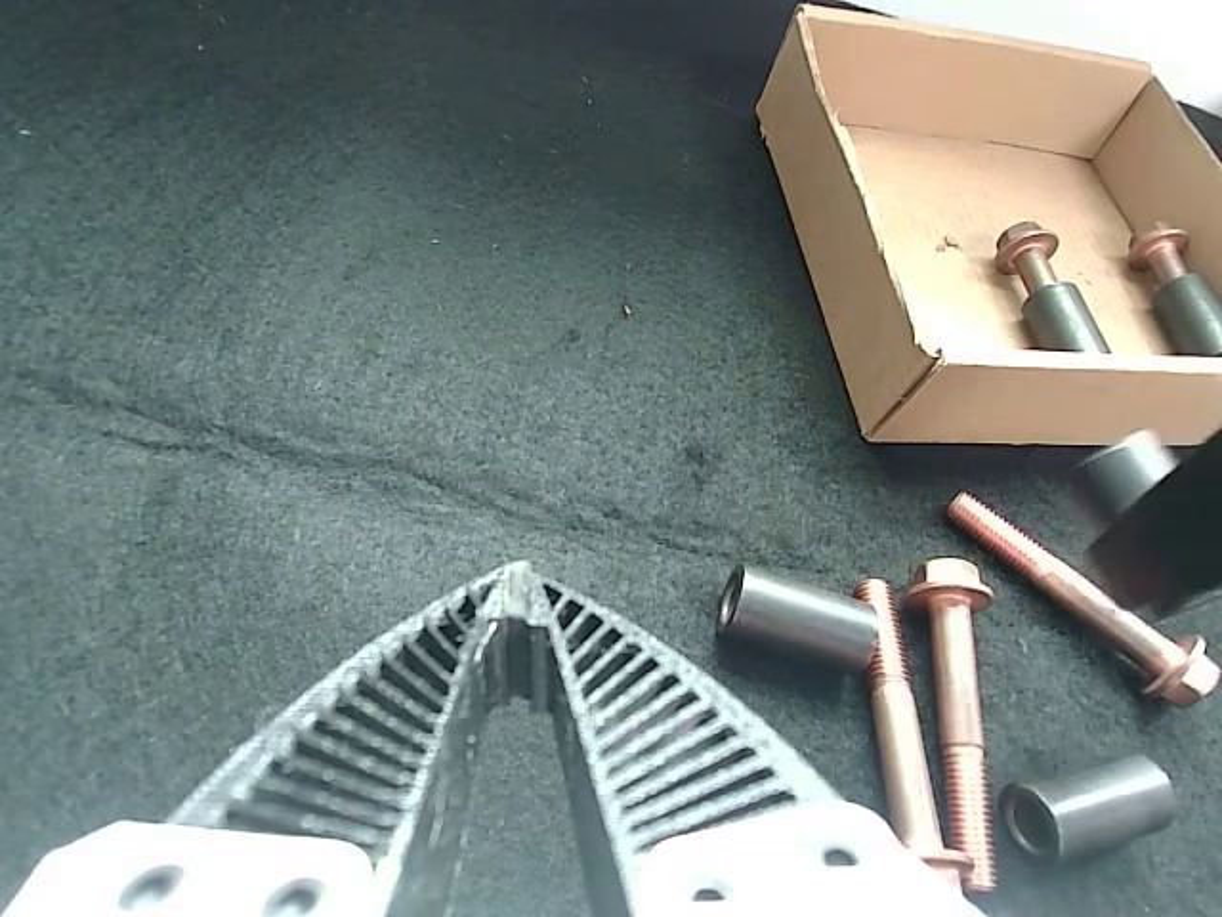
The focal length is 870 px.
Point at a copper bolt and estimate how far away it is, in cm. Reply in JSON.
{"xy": [1180, 673], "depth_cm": 21.1}
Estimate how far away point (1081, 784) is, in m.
0.19
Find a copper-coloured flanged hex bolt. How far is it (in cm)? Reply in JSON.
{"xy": [948, 587], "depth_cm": 21.0}
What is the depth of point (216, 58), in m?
0.26
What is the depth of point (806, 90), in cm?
27.6
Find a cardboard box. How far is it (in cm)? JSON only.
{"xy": [919, 138], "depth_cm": 33.3}
